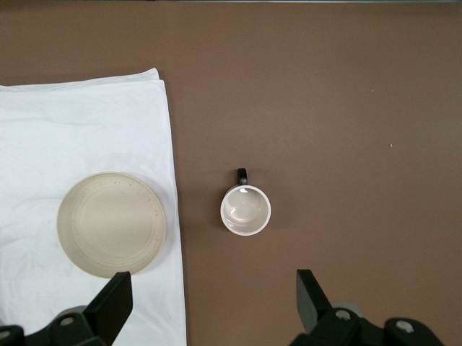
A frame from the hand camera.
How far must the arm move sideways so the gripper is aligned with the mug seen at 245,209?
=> Roughly 4.3 centimeters right.
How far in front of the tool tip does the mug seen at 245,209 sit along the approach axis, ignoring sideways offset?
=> It's 43.5 centimeters.
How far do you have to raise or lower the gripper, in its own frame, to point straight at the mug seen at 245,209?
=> Move 6.7 centimeters down.
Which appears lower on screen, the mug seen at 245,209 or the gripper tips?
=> The gripper tips are lower in the frame.
